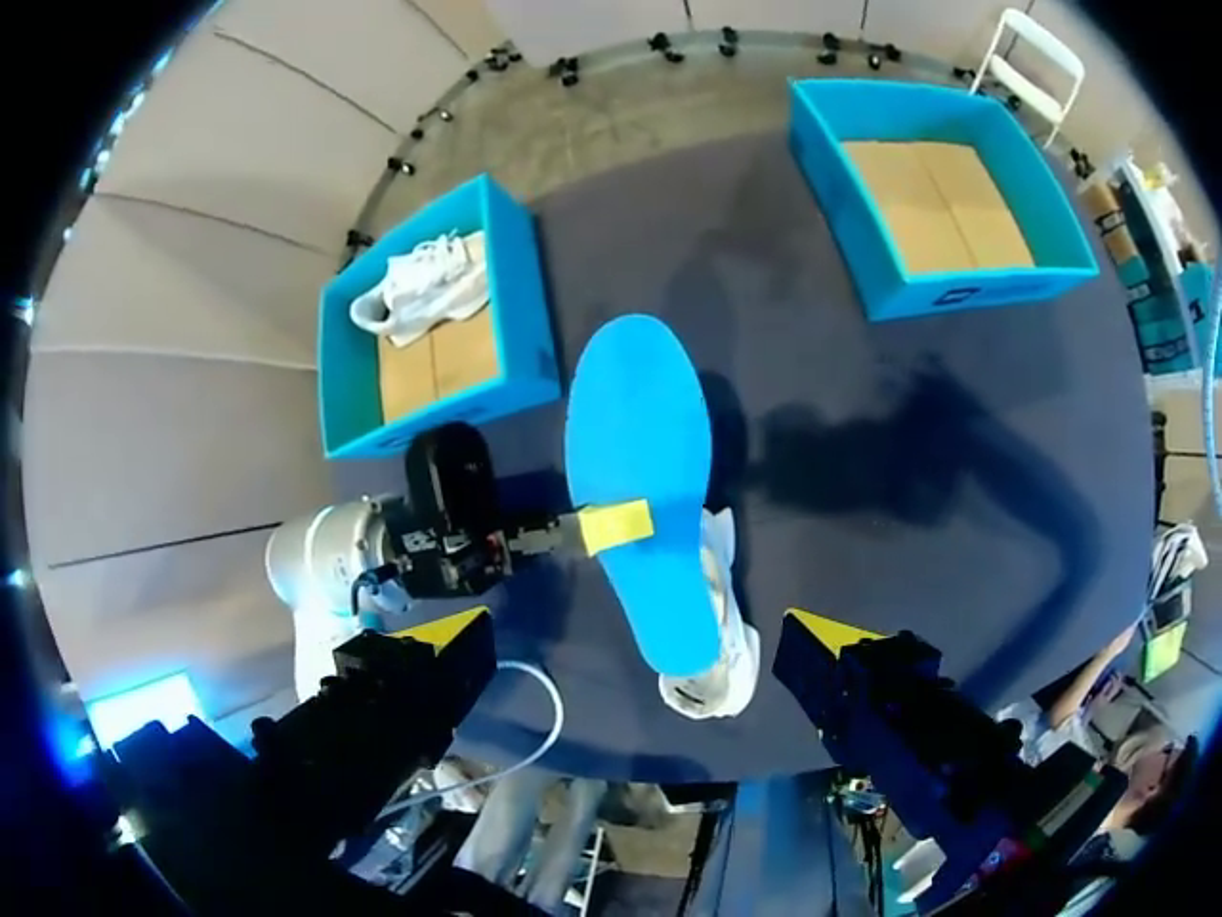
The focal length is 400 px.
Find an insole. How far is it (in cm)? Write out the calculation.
Position in the image: (638, 440)
Edges: (572, 499), (702, 494)
Size in the image = √((702 - 572)² + (499 - 494)²) = 130 px
Actual size ≈ 7.8 cm
Distance from the camera = focal length × actual size / size in the image = 400 × 7.8 / 130 = 24.0 cm
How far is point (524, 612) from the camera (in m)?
0.57
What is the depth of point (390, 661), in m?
0.06
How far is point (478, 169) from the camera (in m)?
1.43
